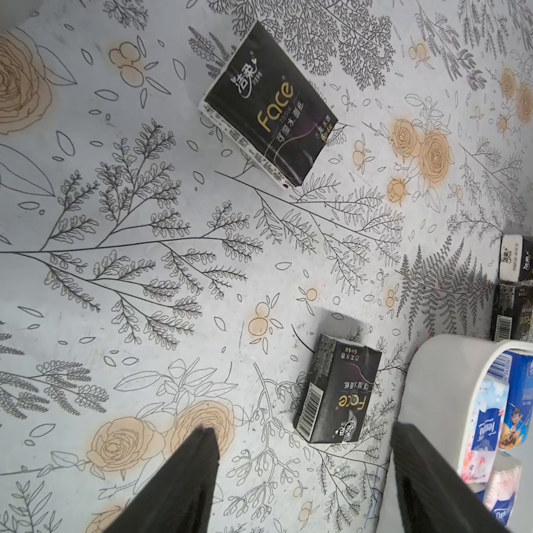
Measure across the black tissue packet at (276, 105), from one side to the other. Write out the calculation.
True size ≈ 4.9 cm
Edge pixels: (238, 144), (304, 77)
Apparent size = sqrt((304 - 238)^2 + (144 - 77)^2) = 94 px
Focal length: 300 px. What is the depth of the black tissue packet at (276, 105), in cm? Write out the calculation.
Distance from the camera = focal length * true size / apparent size = 300 * 4.9 / 94 = 15.6 cm
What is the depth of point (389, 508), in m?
0.262
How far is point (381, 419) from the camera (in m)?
0.256
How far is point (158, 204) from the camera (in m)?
0.152
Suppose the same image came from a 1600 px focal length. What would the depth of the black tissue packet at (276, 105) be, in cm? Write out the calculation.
Distance from the camera = focal length * true size / apparent size = 1600 * 4.9 / 94 = 83.4 cm
